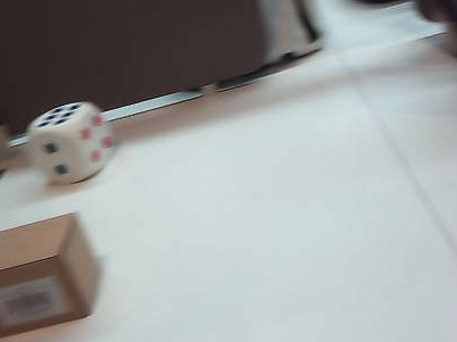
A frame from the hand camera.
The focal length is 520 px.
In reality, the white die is 108 millimeters wide.
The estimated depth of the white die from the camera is 642 millimeters.
